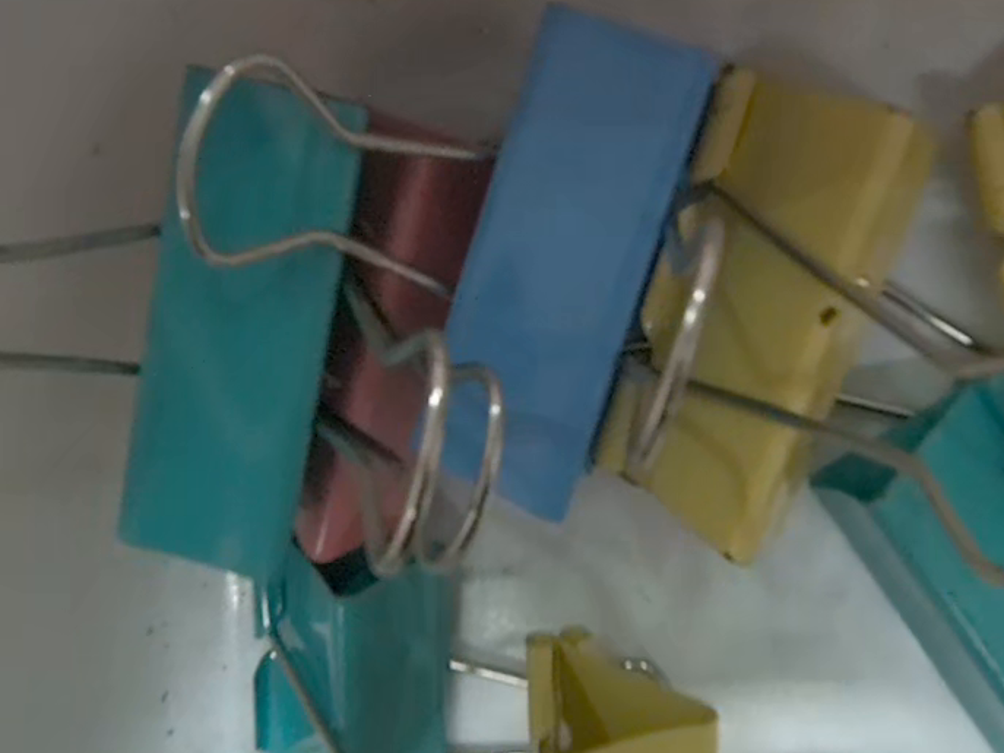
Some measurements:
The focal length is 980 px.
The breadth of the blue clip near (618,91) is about 19 millimeters.
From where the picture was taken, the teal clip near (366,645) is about 122 millimeters away.
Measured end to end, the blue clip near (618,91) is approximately 43 millimeters.
